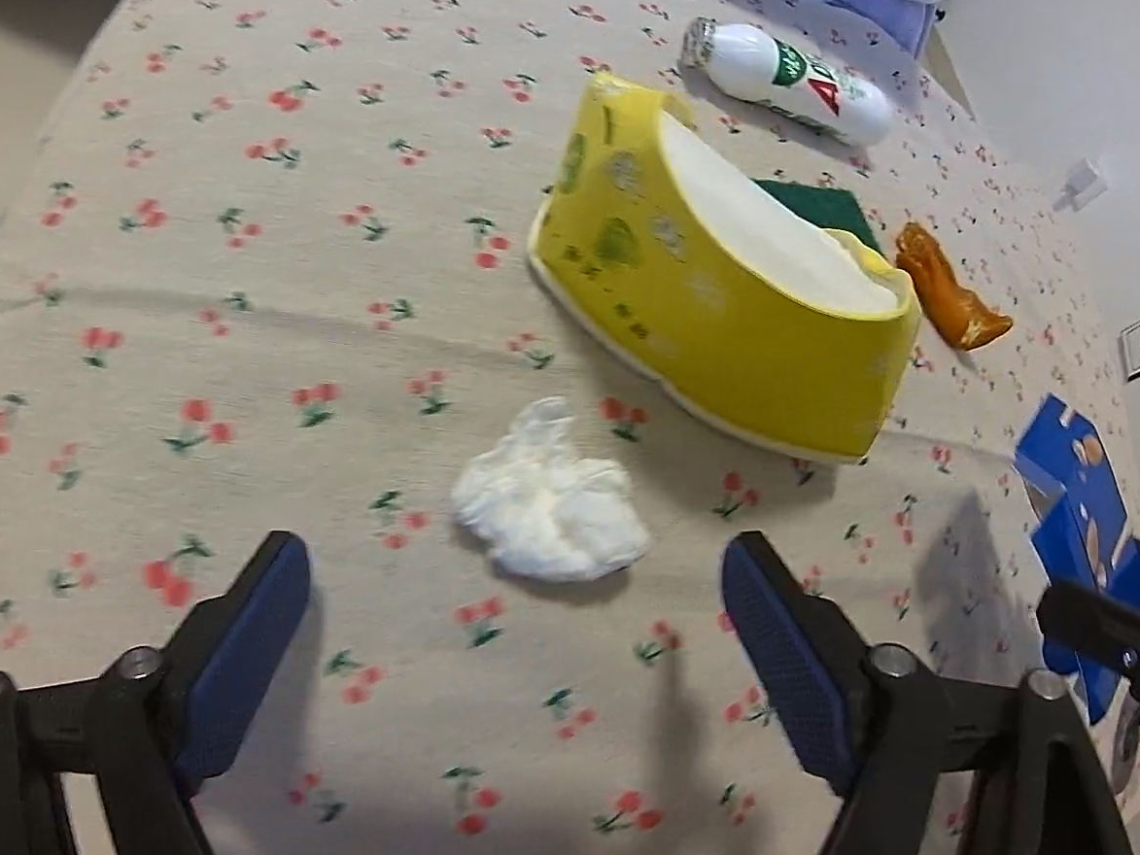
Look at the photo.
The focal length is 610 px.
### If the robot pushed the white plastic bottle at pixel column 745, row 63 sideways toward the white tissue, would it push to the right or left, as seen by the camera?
left

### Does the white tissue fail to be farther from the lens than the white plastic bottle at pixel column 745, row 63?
yes

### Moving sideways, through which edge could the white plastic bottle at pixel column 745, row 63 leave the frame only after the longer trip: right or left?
left

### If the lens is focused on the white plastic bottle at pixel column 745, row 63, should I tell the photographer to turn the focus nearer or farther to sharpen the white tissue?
nearer

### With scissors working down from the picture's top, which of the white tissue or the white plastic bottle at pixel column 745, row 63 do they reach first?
the white plastic bottle

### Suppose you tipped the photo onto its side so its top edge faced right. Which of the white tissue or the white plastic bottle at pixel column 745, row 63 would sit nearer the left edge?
the white tissue

